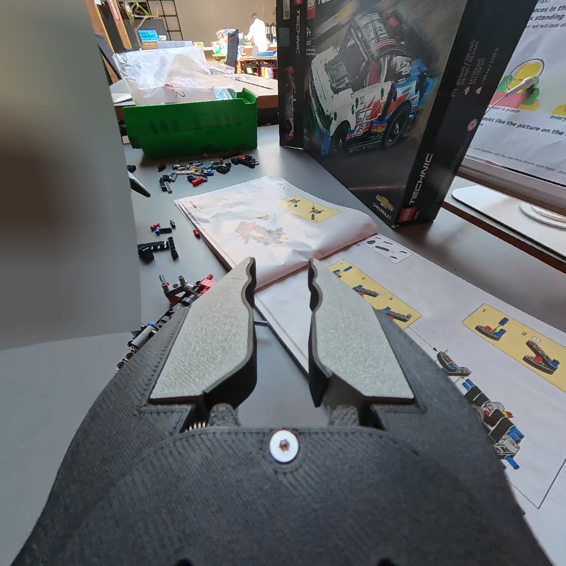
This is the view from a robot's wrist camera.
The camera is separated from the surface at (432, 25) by 8.4 inches.
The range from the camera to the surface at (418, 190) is 11.3 inches.
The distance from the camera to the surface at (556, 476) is 5.2 inches.
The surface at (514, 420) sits 6.0 inches from the camera.
